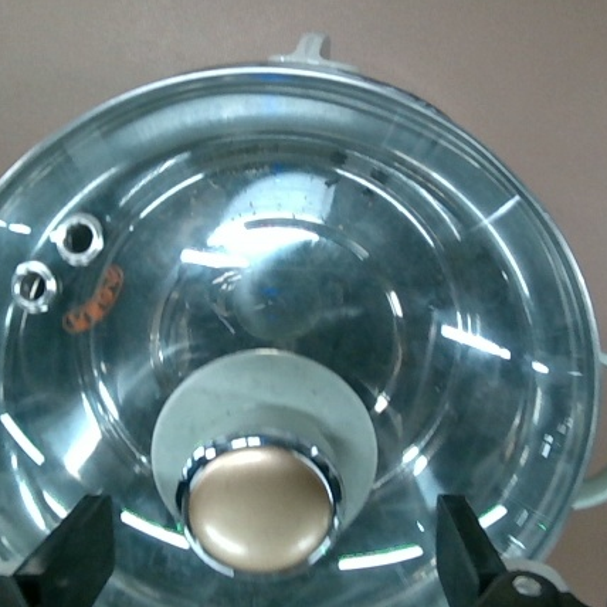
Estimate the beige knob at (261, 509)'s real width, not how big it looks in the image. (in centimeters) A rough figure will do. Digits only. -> 4
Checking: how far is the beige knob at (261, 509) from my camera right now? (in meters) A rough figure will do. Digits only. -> 0.14
